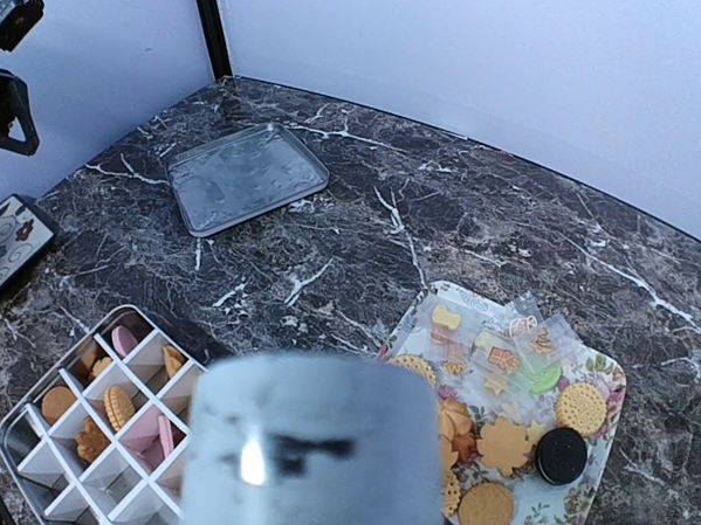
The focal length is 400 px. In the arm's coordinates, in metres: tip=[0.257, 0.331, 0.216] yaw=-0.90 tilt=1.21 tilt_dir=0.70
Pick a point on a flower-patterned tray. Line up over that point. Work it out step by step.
Flower-patterned tray: at (543, 504)
Spot straight below the gripper: (336, 515)
Error right in the picture ≈ 0.155 m
Error up in the picture ≈ -0.013 m (measured parallel to the ground, though from here the point appears above the landing spot)
Picture right, in the arm's axes = (cos(yaw), sin(yaw)) = (cos(-0.90), sin(-0.90)) = (0.622, -0.783)
Picture up, in the arm's axes = (-sin(yaw), cos(yaw)) = (0.783, 0.622)
Move = error right · picture right + error up · picture up = 0.155 · (0.622, -0.783) + (-0.013) · (0.783, 0.622) = (0.086, -0.129) m
Goal = tip + move = (0.257, 0.331) + (0.086, -0.129) = (0.343, 0.202) m
Length of the move = √(0.086² + (-0.129)²) = 0.155 m
Lined up already (within 0.02 m)? 0.155 ≥ 0.02, so no
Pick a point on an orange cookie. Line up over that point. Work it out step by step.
Orange cookie: at (119, 408)
Spot straight below the gripper: (336, 515)
Error right in the picture ≈ -0.161 m
Error up in the picture ≈ 0.064 m
Picture right, in the arm's axes = (cos(yaw), sin(yaw)) = (cos(-0.90), sin(-0.90)) = (0.622, -0.783)
Picture up, in the arm's axes = (-sin(yaw), cos(yaw)) = (0.783, 0.622)
Move = error right · picture right + error up · picture up = -0.161 · (0.622, -0.783) + 0.064 · (0.783, 0.622) = (-0.050, 0.166) m
Goal = tip + move = (0.257, 0.331) + (-0.050, 0.166) = (0.207, 0.497) m
Length of the move = √((-0.050)² + 0.166²) = 0.173 m
Lined up already (within 0.02 m)? 0.173 ≥ 0.02, so no
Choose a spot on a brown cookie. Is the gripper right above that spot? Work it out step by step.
Brown cookie: at (486, 504)
Spot straight below the gripper: (336, 515)
Error right in the picture ≈ 0.106 m
Error up in the picture ≈ -0.005 m (measured parallel to the ground, though from here the point appears above the landing spot)
Picture right, in the arm's axes = (cos(yaw), sin(yaw)) = (cos(-0.90), sin(-0.90)) = (0.622, -0.783)
Picture up, in the arm's axes = (-sin(yaw), cos(yaw)) = (0.783, 0.622)
Move = error right · picture right + error up · picture up = 0.106 · (0.622, -0.783) + (-0.005) · (0.783, 0.622) = (0.062, -0.086) m
Goal = tip + move = (0.257, 0.331) + (0.062, -0.086) = (0.319, 0.245) m
Length of the move = √(0.062² + (-0.086)²) = 0.106 m
Lined up (within 0.02 m)? 0.106 ≥ 0.02, so no
